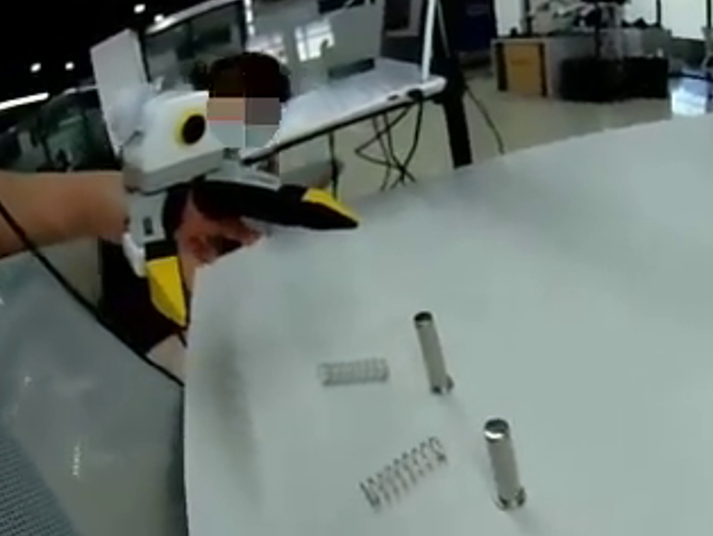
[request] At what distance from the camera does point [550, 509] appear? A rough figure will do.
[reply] 0.20 metres
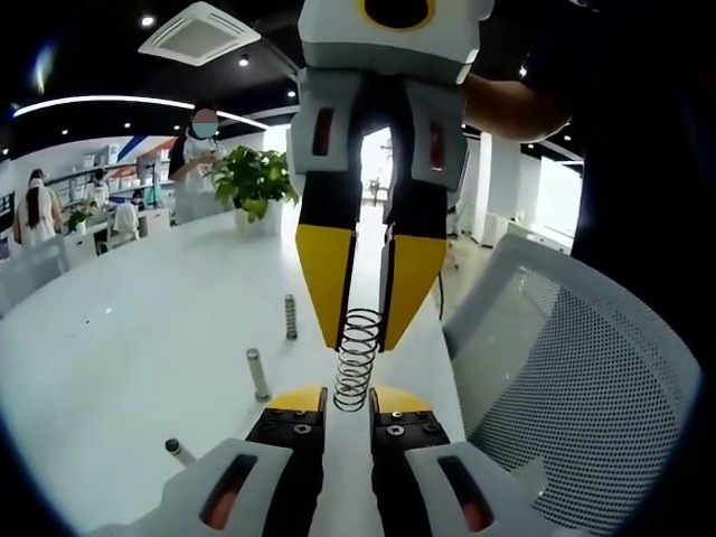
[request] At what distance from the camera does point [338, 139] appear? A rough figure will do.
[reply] 0.09 metres
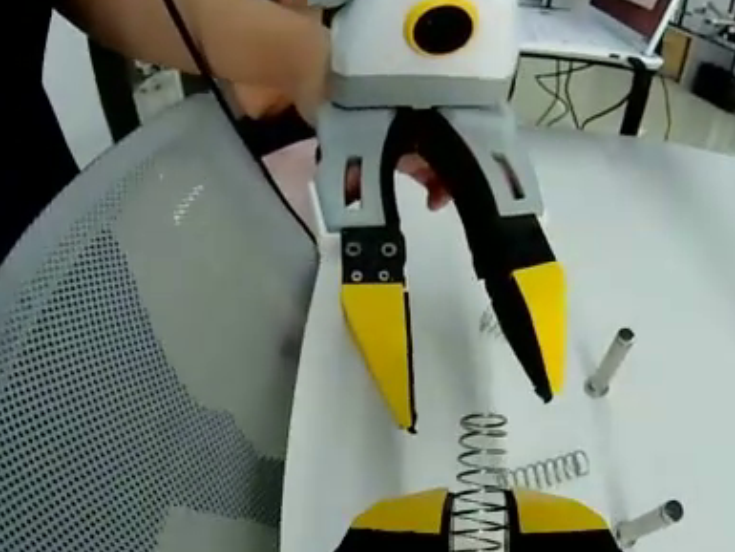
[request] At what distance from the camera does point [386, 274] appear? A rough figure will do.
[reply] 0.14 metres
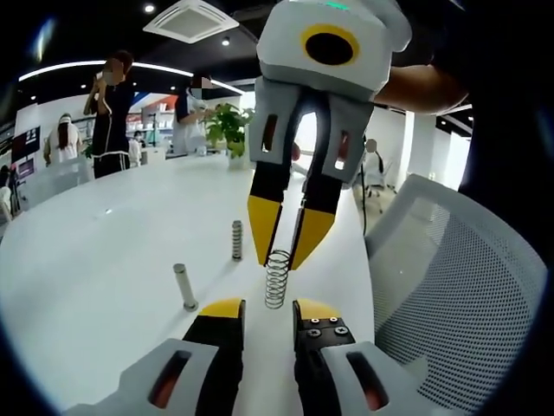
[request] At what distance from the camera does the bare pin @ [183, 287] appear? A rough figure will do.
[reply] 0.15 metres
